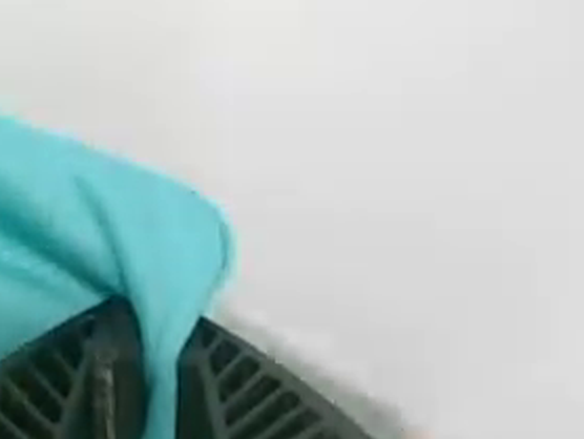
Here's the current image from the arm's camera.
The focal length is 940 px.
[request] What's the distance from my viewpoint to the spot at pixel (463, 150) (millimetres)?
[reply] 576 mm
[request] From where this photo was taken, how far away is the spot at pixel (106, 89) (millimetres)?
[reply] 540 mm
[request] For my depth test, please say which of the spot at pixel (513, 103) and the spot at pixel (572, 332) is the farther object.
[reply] the spot at pixel (572, 332)
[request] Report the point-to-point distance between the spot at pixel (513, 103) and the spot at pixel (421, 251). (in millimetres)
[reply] 130 mm
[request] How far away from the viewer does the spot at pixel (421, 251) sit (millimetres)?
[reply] 640 mm
